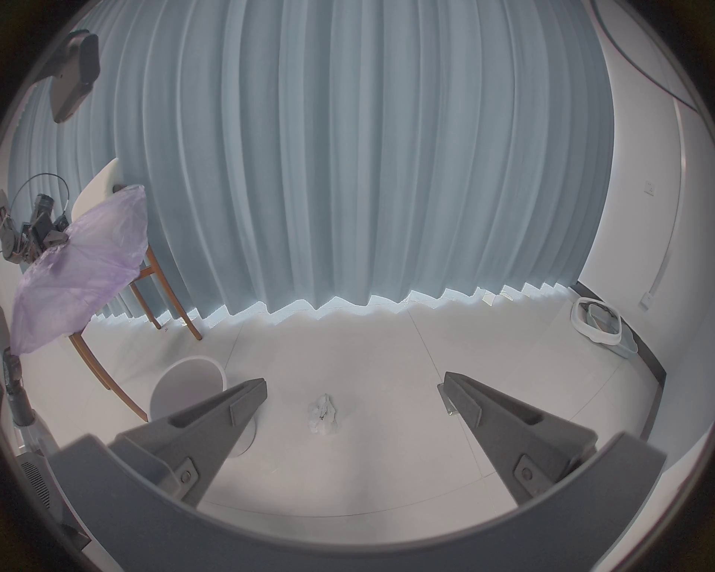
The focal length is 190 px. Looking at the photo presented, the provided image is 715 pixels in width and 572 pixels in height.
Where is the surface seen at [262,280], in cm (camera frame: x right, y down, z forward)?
(-38.0, -2.7, 72.6)

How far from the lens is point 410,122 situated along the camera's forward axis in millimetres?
484

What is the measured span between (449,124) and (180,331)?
143.4 centimetres

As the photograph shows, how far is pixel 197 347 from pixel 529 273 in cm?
165.5

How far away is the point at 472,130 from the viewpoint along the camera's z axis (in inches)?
19.01

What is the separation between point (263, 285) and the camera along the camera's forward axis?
0.740m

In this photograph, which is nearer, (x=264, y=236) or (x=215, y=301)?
(x=264, y=236)

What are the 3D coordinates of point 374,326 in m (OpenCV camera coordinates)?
(0.074, 0.162, 0.783)

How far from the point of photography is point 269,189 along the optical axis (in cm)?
59.0

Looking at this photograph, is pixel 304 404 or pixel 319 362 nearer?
pixel 304 404

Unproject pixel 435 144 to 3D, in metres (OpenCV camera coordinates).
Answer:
(0.268, -0.486, 0.538)

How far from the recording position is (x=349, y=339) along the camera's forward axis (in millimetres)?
732

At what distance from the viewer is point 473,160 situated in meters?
0.545

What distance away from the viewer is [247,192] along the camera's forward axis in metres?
0.540

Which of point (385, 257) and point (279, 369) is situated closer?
point (279, 369)

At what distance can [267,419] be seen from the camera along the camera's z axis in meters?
0.480

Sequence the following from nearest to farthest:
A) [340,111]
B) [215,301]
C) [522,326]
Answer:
[340,111]
[522,326]
[215,301]

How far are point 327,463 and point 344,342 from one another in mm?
413

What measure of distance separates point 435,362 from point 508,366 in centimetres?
29.1

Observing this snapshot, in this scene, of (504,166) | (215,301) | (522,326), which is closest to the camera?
(504,166)

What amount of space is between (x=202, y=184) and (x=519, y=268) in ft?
4.696

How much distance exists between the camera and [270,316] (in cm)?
84.2

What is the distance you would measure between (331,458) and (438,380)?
40.6 centimetres
